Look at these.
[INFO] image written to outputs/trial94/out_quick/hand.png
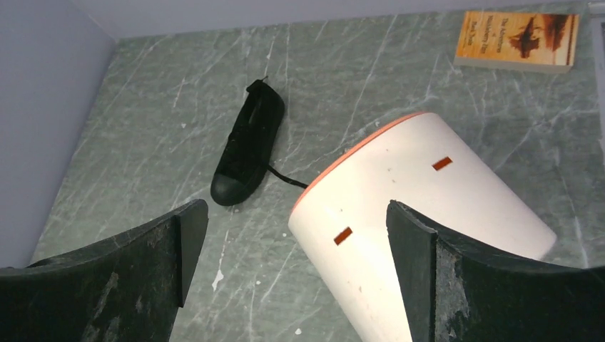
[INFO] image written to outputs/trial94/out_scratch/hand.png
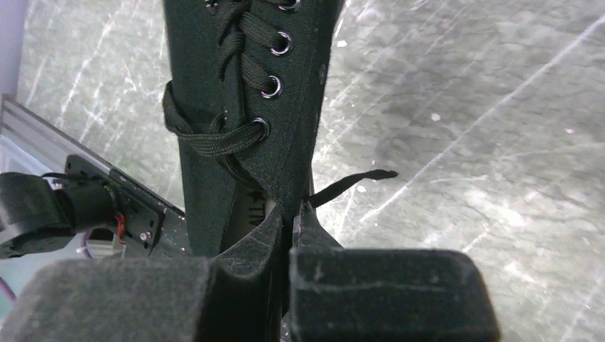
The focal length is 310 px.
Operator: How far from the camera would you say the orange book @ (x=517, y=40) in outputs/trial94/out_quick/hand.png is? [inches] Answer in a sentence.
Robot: The orange book @ (x=517, y=40) in outputs/trial94/out_quick/hand.png appears at a camera distance of 21.0 inches.
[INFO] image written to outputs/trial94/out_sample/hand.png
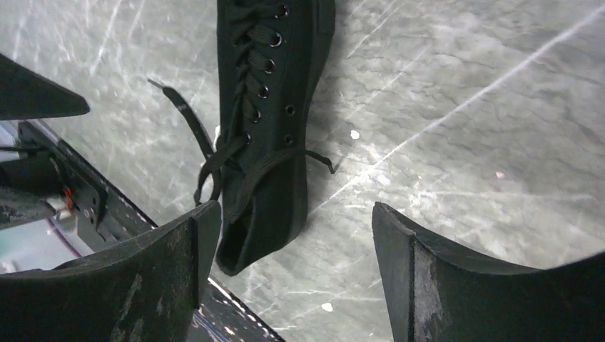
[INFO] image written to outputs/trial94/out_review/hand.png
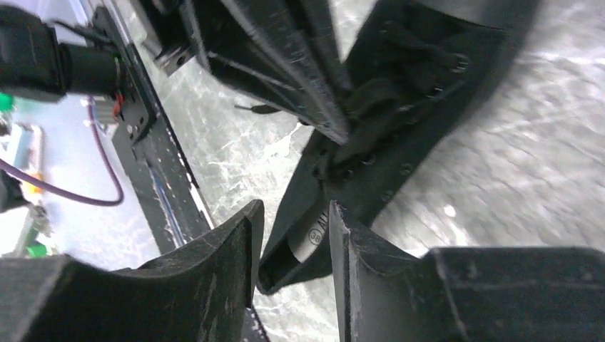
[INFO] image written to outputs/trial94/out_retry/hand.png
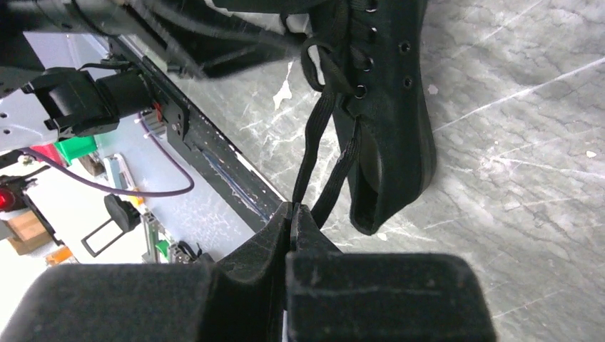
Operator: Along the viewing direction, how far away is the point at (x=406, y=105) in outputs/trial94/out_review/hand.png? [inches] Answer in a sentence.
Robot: The point at (x=406, y=105) in outputs/trial94/out_review/hand.png is at a depth of 6.3 inches.
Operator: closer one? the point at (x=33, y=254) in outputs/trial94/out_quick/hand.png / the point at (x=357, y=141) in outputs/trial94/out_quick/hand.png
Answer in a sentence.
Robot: From the camera's viewpoint, the closer of the point at (x=33, y=254) in outputs/trial94/out_quick/hand.png and the point at (x=357, y=141) in outputs/trial94/out_quick/hand.png is the point at (x=357, y=141) in outputs/trial94/out_quick/hand.png.
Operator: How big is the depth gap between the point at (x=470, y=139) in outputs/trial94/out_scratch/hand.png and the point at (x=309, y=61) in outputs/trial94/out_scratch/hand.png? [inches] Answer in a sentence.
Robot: The point at (x=470, y=139) in outputs/trial94/out_scratch/hand.png sits deeper in the scene than the point at (x=309, y=61) in outputs/trial94/out_scratch/hand.png, by 5.7 inches.
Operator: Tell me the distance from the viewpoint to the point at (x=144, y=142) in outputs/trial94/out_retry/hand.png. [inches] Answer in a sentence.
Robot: The picture puts the point at (x=144, y=142) in outputs/trial94/out_retry/hand.png at a depth of 24.6 inches.
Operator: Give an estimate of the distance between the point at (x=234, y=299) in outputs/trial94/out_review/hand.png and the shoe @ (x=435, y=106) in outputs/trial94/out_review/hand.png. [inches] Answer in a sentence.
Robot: The 3D distance between the point at (x=234, y=299) in outputs/trial94/out_review/hand.png and the shoe @ (x=435, y=106) in outputs/trial94/out_review/hand.png comes to 5.2 inches.
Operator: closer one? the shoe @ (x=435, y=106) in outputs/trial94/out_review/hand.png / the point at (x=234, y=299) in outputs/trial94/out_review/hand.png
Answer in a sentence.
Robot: Depth-wise, of the shoe @ (x=435, y=106) in outputs/trial94/out_review/hand.png and the point at (x=234, y=299) in outputs/trial94/out_review/hand.png, the nearer is the point at (x=234, y=299) in outputs/trial94/out_review/hand.png.
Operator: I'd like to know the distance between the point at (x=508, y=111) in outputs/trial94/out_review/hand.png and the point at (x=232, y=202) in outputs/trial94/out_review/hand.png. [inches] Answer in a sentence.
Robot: In the real scene, the point at (x=508, y=111) in outputs/trial94/out_review/hand.png and the point at (x=232, y=202) in outputs/trial94/out_review/hand.png are separated by 9.9 inches, point to point.
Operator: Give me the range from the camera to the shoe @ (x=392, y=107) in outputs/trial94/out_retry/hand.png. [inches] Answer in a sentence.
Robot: Along the camera's viewing axis, the shoe @ (x=392, y=107) in outputs/trial94/out_retry/hand.png is 7.5 inches out.
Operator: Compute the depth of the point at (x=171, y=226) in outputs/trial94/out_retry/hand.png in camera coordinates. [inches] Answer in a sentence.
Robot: In camera coordinates, the point at (x=171, y=226) in outputs/trial94/out_retry/hand.png has a depth of 30.8 inches.
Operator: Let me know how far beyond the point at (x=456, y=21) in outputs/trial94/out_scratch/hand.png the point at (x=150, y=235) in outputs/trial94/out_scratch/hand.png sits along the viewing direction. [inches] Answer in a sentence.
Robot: The depth offset of the point at (x=150, y=235) in outputs/trial94/out_scratch/hand.png relative to the point at (x=456, y=21) in outputs/trial94/out_scratch/hand.png is 6.0 inches.
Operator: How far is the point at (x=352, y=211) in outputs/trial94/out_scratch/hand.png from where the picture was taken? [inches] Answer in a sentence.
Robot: Looking through the camera, the point at (x=352, y=211) in outputs/trial94/out_scratch/hand.png is about 12.3 inches away.
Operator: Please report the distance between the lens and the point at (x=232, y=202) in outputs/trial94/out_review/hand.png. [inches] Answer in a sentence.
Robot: The point at (x=232, y=202) in outputs/trial94/out_review/hand.png sits 12.7 inches from the camera.
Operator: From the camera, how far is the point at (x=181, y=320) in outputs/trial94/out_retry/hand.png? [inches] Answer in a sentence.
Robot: The distance from the camera to the point at (x=181, y=320) in outputs/trial94/out_retry/hand.png comes out to 1.2 inches.
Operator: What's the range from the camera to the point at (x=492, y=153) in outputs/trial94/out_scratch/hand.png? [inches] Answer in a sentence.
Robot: In camera coordinates, the point at (x=492, y=153) in outputs/trial94/out_scratch/hand.png has a depth of 10.2 inches.
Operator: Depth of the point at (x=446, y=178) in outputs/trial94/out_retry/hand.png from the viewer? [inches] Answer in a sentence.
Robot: The depth of the point at (x=446, y=178) in outputs/trial94/out_retry/hand.png is 9.6 inches.
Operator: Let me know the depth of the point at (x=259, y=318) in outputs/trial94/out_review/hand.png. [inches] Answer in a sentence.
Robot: From the lens, the point at (x=259, y=318) in outputs/trial94/out_review/hand.png is about 12.6 inches away.
